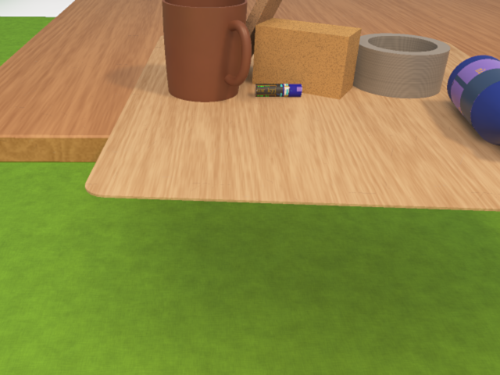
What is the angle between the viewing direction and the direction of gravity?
About 61 degrees
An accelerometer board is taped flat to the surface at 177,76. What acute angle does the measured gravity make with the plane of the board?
About 4 degrees
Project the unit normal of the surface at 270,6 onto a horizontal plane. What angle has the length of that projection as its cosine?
About 25 degrees
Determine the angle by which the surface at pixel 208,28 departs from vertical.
About 1 degree
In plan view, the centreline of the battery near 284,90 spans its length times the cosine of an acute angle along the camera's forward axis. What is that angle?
About 83 degrees
